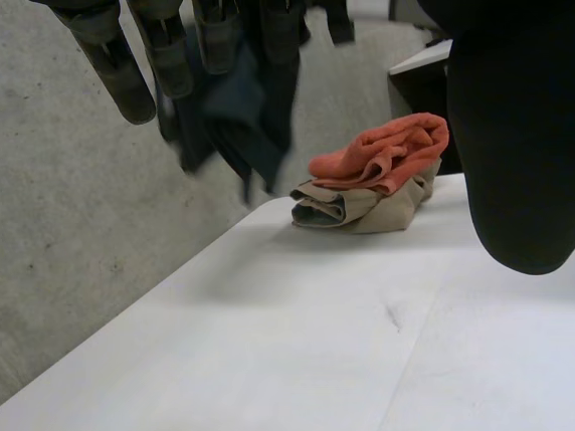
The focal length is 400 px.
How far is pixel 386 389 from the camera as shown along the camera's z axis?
351mm

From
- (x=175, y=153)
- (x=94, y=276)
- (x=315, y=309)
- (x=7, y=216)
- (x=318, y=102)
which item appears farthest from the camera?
(x=318, y=102)

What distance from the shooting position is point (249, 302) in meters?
0.58

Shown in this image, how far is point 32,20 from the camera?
2.078 ft

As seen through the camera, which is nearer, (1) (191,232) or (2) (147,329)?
(2) (147,329)

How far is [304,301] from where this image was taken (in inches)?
20.84

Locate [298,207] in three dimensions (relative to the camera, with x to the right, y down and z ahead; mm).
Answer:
(20, -16, 763)

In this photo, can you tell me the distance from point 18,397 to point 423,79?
6.173ft

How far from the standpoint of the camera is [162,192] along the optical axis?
2.630 feet

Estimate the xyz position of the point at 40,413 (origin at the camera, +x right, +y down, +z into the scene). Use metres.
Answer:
(-0.319, 0.256, 0.513)

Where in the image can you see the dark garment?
(235, 116)

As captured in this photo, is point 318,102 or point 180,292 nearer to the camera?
point 180,292

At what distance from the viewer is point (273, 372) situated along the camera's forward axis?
0.42 meters

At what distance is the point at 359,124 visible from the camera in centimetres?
146.0

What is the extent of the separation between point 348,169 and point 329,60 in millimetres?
779

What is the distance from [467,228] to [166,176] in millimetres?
575

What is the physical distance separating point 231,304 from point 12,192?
37.5 cm

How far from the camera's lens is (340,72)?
1373mm
